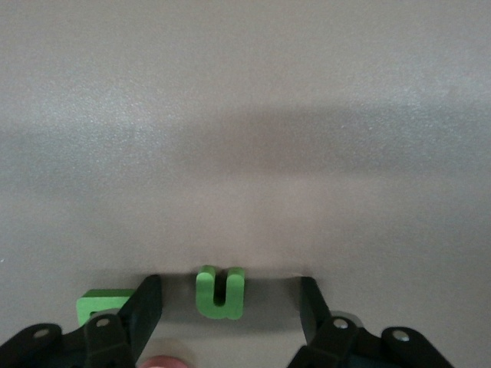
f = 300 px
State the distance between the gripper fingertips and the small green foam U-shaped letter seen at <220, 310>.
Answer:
0.8 inches
